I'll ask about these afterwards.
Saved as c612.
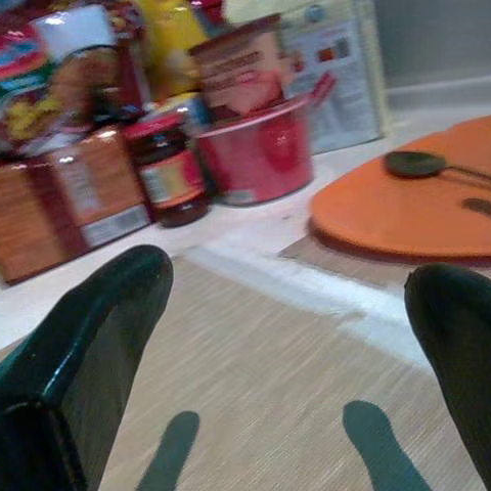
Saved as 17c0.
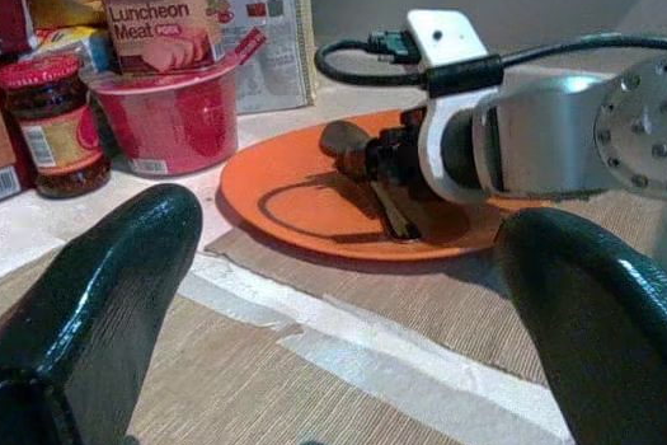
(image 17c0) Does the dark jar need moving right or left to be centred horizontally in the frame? Right.
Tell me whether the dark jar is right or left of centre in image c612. Left.
